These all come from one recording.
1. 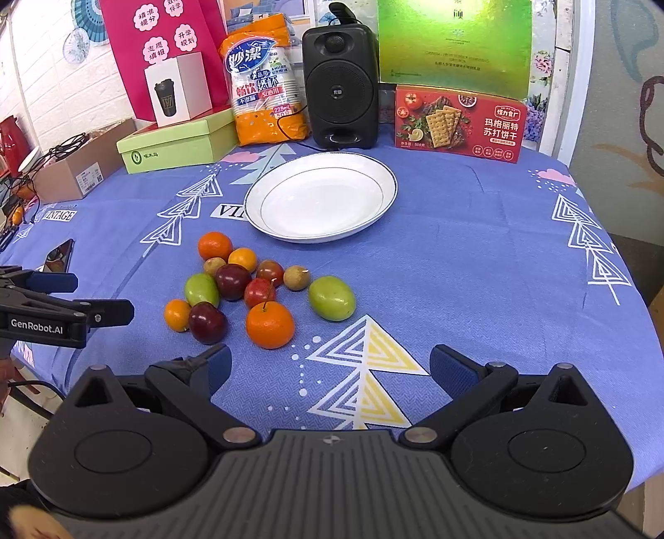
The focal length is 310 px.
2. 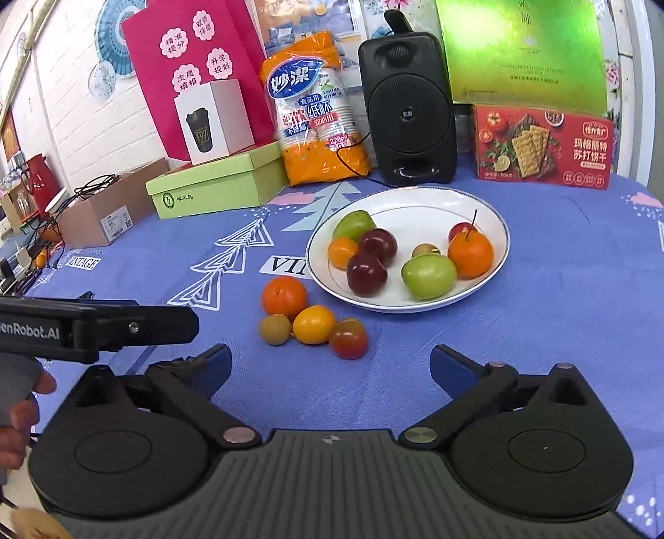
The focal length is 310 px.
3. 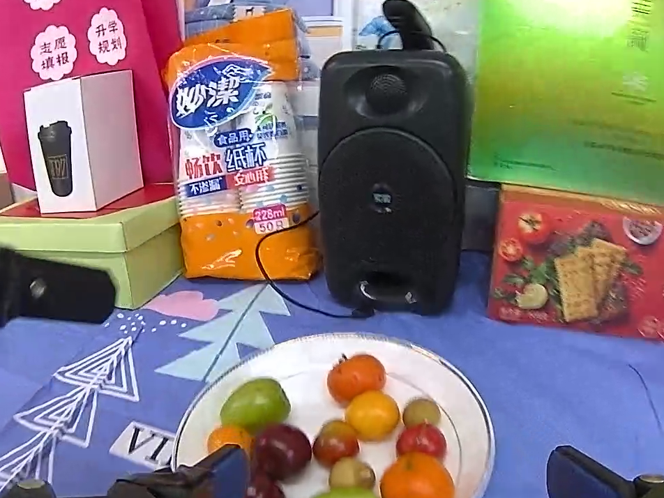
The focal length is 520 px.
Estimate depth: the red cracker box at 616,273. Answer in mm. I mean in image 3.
404 millimeters

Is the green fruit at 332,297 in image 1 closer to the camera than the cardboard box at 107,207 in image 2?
Yes

